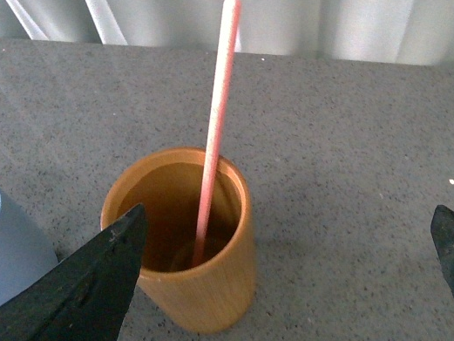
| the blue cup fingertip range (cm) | 22.2 |
